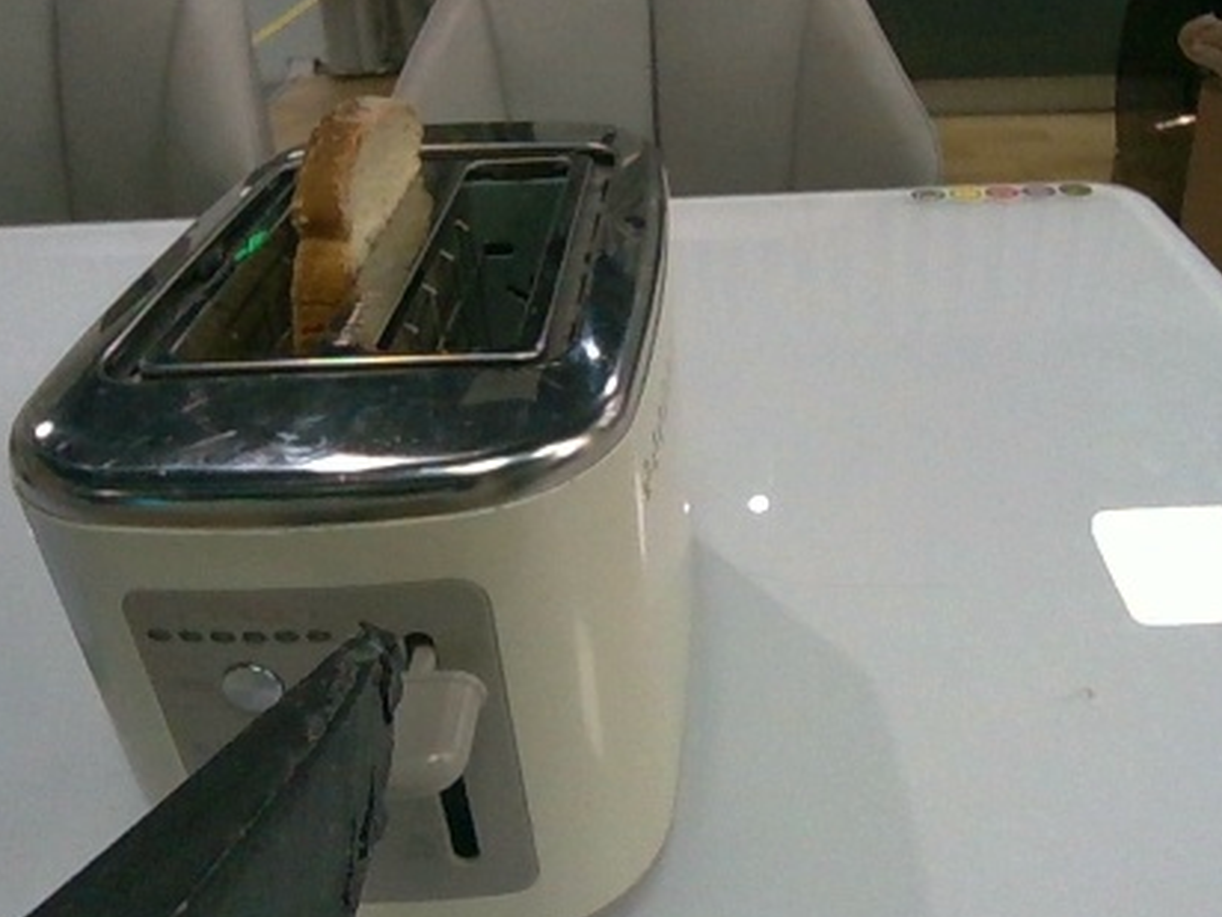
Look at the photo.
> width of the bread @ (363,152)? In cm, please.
2.5 centimetres.
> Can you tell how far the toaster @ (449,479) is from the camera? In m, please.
0.256 metres.
